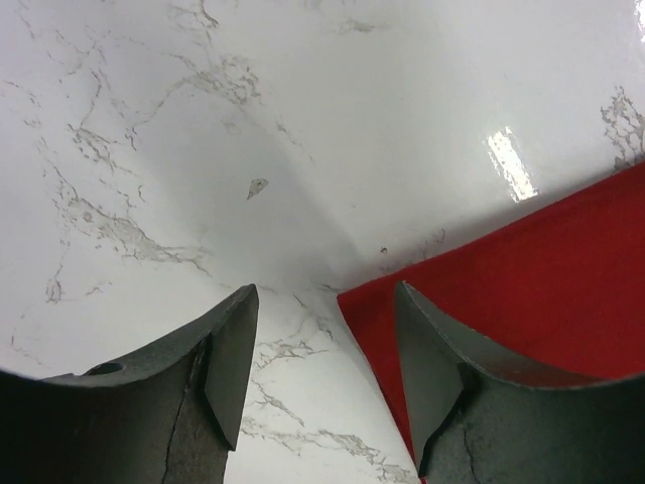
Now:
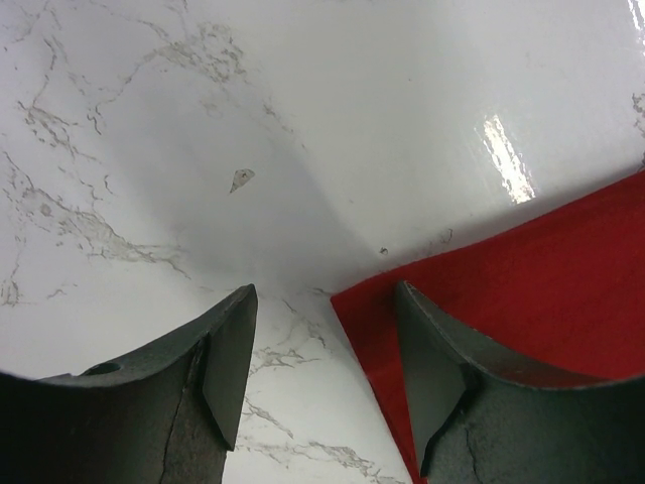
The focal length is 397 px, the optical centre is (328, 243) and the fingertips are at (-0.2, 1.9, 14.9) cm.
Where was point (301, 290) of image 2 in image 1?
[310, 287]
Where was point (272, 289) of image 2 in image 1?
[284, 286]
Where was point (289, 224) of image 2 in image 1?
[299, 227]
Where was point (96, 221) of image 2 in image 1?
[130, 226]
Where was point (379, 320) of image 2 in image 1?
[381, 313]
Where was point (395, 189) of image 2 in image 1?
[392, 193]
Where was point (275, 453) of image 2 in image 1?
[288, 441]
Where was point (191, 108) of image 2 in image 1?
[214, 127]
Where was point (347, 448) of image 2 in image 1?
[354, 436]
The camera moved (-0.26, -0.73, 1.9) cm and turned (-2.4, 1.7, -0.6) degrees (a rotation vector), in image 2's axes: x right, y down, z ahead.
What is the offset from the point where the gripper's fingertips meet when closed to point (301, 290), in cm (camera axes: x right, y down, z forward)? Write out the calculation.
Match in image 1: (310, 287)
Lens distortion: small
With the camera's turn undone = (310, 287) rotated by (2.4, -1.7, 0.6) degrees = (298, 270)
Disparity in y = 270 - 290 = -20 px
Pixels from centre = 270 - 243 = 27 px
Depth = (focal length × move down - pixels from centre × move ahead) / disparity = (397 × (-0.73) - 27 × 1.9) / (-20) = (-289.81 - 51.3) / (-20) = -341.11 / (-20) = 17.1 cm
Right of the camera = (x - centre x) × depth / focal length = (301 - 328) × 17.1 / 397 = -1.2 cm
Down from the camera = (y - centre y) × depth / focal length = (290 - 243) × 17.1 / 397 = 2.0 cm
Offset = (right, down, depth) - fingertips = (-1.2, 2.0, 17.1) - (-0.2, 1.9, 14.9) = (-1.0, 0.1, 2.2) cm
Is that point where the fingertips would close? maybe
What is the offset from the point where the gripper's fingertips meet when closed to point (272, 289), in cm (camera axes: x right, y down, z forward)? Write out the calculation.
Match in image 1: (284, 286)
Lens distortion: small
With the camera's turn undone = (284, 286) rotated by (2.4, -1.7, 0.6) degrees = (272, 269)
Disparity in y = 269 - 289 = -20 px
Pixels from centre = 269 - 243 = 26 px
Depth = (focal length × move down - pixels from centre × move ahead) / disparity = (397 × (-0.73) - 26 × 1.9) / (-20) = (-289.81 - 49.4) / (-20) = -339.21 / (-20) = 17.0 cm
Right of the camera = (x - centre x) × depth / focal length = (272 - 328) × 17.0 / 397 = -2.4 cm
Down from the camera = (y - centre y) × depth / focal length = (289 - 243) × 17.0 / 397 = 2.0 cm
Offset = (right, down, depth) - fingertips = (-2.4, 2.0, 17.0) - (-0.2, 1.9, 14.9) = (-2.2, 0.1, 2.1) cm
Is that point where the fingertips would close? maybe
